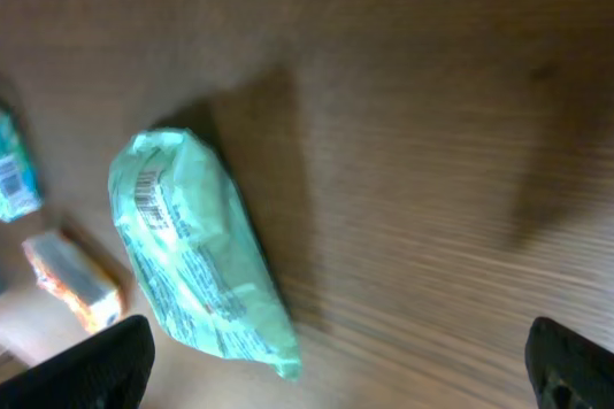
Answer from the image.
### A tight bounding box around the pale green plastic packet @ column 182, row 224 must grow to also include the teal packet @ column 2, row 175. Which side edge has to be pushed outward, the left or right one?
Left.

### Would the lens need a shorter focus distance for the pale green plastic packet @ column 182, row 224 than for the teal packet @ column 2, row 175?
Yes.

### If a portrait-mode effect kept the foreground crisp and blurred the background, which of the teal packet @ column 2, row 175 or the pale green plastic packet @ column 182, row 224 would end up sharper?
The pale green plastic packet.

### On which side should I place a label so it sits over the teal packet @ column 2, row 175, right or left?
Left.

